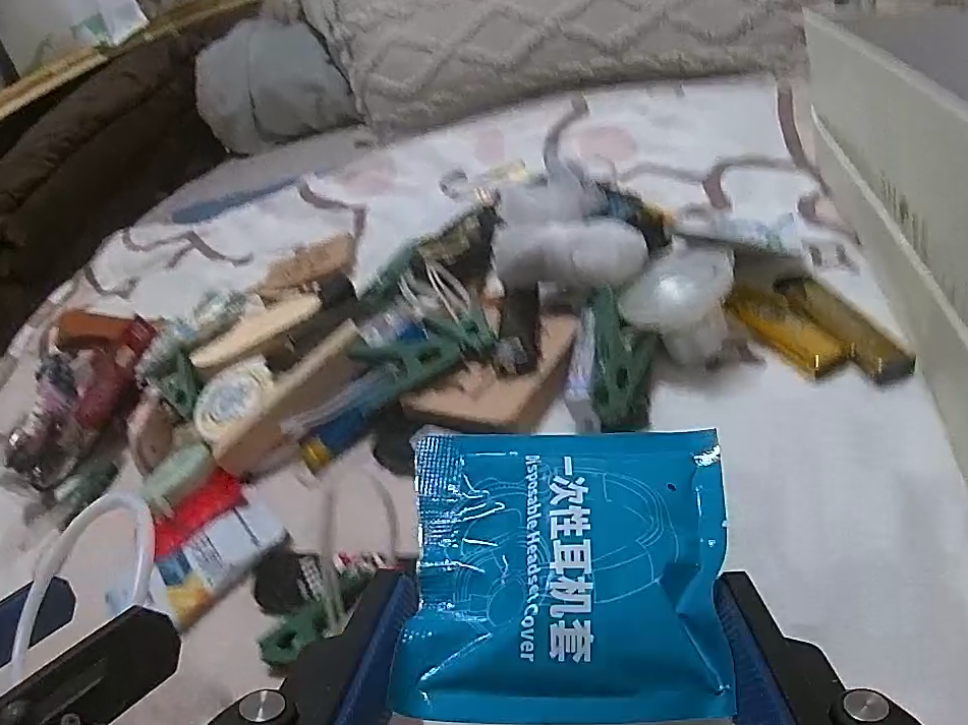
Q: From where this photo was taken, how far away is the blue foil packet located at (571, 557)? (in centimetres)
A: 11.0 centimetres.
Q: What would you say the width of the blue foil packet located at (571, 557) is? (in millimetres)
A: 55 millimetres.
